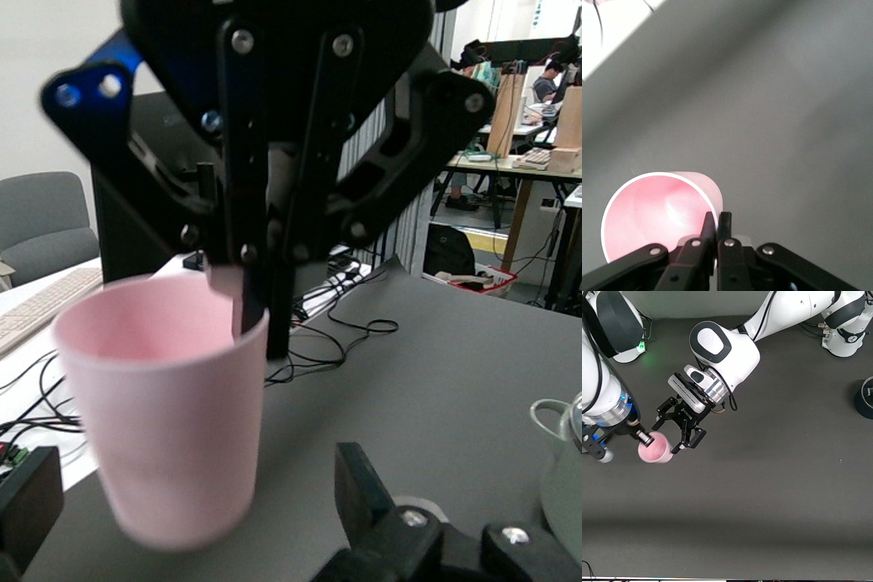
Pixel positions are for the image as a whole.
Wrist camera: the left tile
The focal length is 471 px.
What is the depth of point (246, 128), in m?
0.147
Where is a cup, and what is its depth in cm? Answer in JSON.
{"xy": [168, 413], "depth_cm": 16.1}
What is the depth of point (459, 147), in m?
0.167
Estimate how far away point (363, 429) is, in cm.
69.6
